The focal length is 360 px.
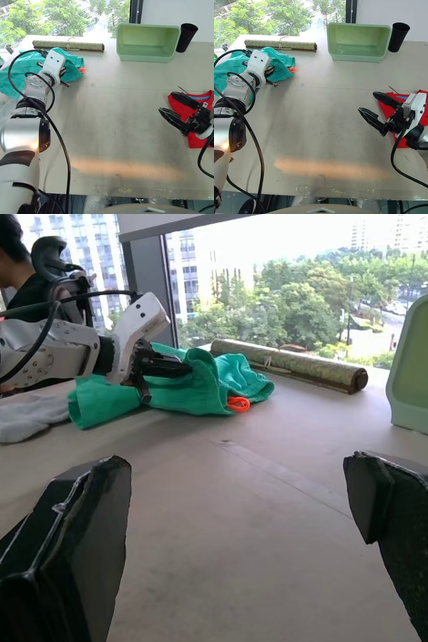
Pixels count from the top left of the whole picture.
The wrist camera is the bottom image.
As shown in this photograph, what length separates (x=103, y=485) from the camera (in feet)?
0.26

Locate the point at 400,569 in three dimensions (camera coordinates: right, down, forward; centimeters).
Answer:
(4.1, 3.1, 7.8)

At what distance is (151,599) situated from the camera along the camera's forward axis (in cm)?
24.7

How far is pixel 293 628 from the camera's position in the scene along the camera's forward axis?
217 mm

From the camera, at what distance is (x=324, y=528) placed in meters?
0.29

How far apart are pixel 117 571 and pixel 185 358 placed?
0.44 metres

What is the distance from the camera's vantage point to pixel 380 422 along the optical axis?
460 mm

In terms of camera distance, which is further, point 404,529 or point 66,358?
point 66,358

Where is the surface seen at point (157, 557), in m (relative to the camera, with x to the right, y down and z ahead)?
(-0.044, 0.101, 0.279)

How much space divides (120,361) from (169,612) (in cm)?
31.0

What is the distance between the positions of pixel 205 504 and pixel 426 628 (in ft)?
0.88

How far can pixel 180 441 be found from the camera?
0.45 meters

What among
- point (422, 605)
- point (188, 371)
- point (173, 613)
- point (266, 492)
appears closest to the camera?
point (422, 605)

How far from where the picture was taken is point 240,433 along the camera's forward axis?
0.46 m

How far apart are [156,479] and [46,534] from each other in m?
0.32

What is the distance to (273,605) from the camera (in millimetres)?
234

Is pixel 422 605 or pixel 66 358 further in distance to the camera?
pixel 66 358
